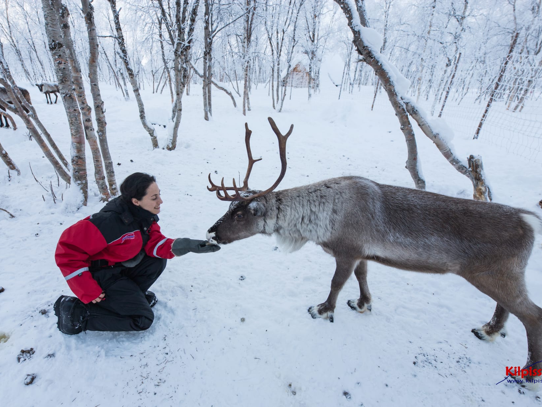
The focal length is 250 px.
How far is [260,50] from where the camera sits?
1891cm

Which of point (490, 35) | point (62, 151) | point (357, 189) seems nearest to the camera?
point (357, 189)

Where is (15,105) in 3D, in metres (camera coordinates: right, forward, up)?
(-5.00, 4.63, 1.91)

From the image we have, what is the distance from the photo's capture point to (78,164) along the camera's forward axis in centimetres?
419

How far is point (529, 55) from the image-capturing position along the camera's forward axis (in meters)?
5.48

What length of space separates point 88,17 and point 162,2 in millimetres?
5138

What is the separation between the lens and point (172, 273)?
3.21 meters

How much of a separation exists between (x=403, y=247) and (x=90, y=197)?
5.26m

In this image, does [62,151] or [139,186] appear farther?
[62,151]

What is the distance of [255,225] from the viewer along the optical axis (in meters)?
2.94

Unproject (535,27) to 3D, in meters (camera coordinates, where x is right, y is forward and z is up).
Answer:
(17.78, 17.13, 11.89)

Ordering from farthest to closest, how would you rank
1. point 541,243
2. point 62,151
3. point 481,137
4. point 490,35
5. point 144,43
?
point 490,35, point 144,43, point 481,137, point 62,151, point 541,243

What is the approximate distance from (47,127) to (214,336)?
11.6 m

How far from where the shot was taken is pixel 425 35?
49.6 ft

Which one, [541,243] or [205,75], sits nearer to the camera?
[541,243]

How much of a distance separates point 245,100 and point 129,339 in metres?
14.2

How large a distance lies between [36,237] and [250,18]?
1381 centimetres

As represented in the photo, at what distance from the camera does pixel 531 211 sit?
2.38 metres

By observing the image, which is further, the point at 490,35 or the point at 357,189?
the point at 490,35

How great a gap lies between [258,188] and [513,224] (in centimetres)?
446

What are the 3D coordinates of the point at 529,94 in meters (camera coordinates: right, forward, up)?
(6.07, 5.98, 2.56)

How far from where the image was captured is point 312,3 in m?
16.2

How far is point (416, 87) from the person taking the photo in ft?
90.7
